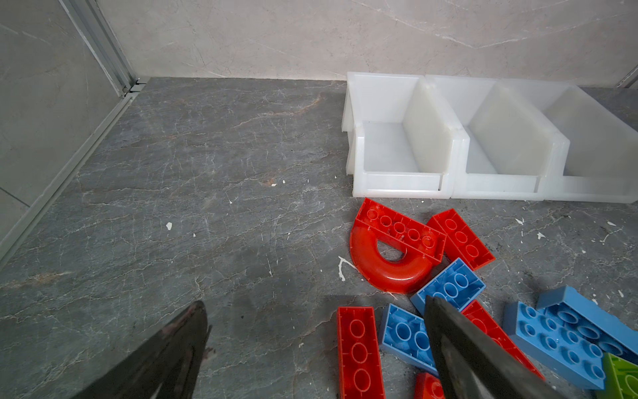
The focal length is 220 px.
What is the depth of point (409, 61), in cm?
49.7
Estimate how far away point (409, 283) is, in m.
0.22
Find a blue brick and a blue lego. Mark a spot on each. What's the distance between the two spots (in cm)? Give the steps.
Blue brick: pixel (404, 339), depth ~ 18.6 cm
Blue lego: pixel (535, 329), depth ~ 19.9 cm
Gap in the image plane ~ 12.1 cm
Depth gap = 19.9 - 18.6 = 1.3 cm
Distance = sqrt(gap in the image plane**2 + depth gap**2) = sqrt(12.1**2 + 1.3**2) = 12.2 cm
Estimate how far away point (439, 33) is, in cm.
46.2
